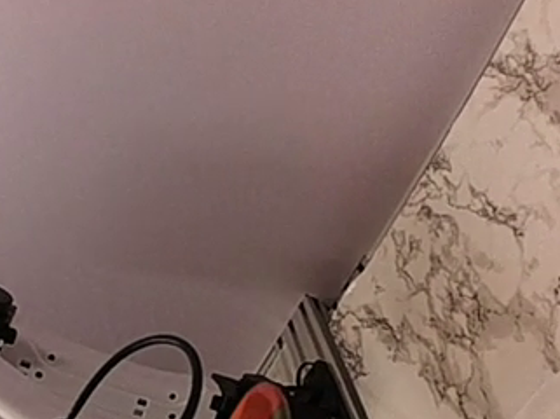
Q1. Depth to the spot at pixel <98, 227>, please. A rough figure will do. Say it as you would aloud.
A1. Twenty-seven inches

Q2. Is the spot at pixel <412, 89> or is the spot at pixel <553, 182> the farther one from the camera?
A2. The spot at pixel <412, 89>

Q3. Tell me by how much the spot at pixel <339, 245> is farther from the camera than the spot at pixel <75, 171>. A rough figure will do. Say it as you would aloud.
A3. Four inches

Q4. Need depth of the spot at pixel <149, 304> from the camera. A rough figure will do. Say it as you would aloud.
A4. Twenty-nine inches

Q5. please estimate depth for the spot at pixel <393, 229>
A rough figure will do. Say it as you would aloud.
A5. Twenty-six inches

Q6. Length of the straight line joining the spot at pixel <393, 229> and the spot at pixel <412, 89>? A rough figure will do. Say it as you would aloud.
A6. Six inches

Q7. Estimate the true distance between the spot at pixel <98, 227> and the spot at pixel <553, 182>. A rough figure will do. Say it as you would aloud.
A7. Nineteen inches

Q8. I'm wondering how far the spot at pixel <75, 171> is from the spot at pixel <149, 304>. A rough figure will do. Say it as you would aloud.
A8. Eight inches

